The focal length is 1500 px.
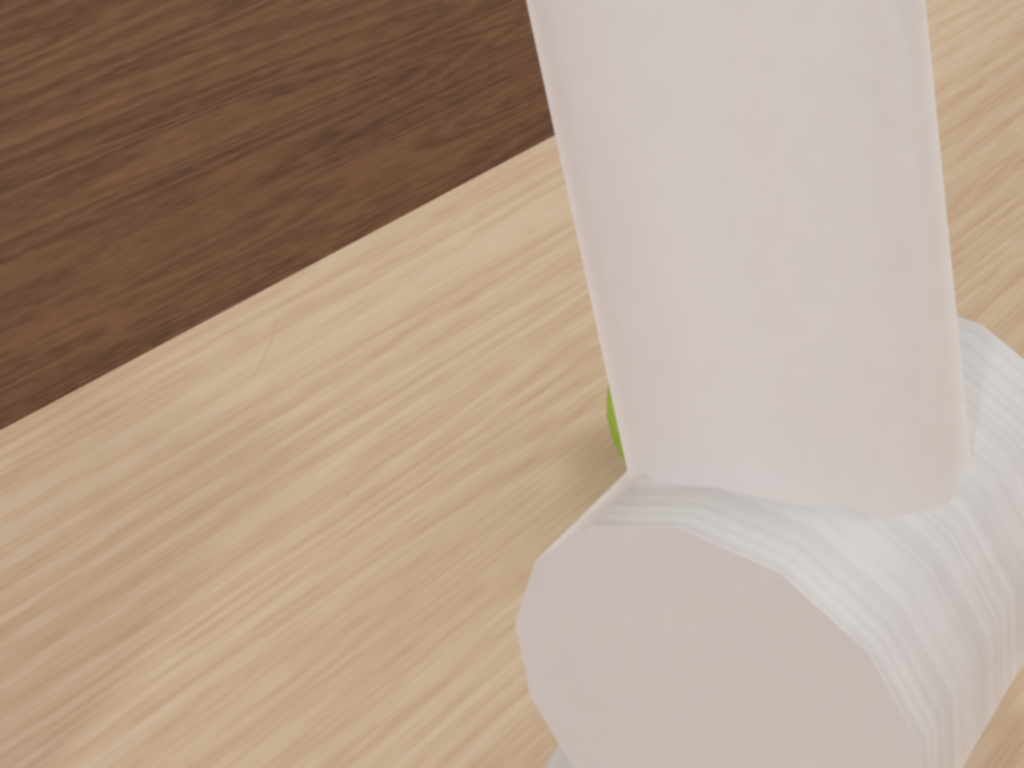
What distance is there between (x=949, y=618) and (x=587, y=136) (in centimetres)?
8.9

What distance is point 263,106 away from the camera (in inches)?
33.73

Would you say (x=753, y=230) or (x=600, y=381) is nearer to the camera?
(x=753, y=230)

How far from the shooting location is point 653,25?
19.3 centimetres

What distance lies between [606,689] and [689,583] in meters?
0.033

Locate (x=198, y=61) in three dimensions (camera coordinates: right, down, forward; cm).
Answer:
(-16.8, -17.3, 80.6)

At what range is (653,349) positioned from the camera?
22.0 cm

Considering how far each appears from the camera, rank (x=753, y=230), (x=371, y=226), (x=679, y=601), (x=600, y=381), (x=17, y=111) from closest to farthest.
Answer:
(x=753, y=230) → (x=679, y=601) → (x=600, y=381) → (x=17, y=111) → (x=371, y=226)

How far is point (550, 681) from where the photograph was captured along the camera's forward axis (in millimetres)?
252

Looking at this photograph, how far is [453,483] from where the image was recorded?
437 millimetres

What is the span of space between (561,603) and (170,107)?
62.2 centimetres

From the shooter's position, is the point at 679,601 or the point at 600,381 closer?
the point at 679,601

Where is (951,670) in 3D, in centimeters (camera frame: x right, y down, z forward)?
(6.4, 4.2, 21.9)

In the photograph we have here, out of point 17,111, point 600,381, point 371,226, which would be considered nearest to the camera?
point 600,381

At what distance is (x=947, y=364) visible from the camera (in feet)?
0.741

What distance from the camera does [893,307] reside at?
0.213 meters

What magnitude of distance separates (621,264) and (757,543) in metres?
0.044

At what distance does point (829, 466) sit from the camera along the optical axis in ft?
0.718

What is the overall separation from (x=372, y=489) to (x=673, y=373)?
22.7cm

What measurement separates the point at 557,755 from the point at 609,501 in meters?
0.097

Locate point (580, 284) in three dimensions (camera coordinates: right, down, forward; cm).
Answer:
(2.4, -3.5, 52.7)

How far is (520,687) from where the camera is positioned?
0.374 m
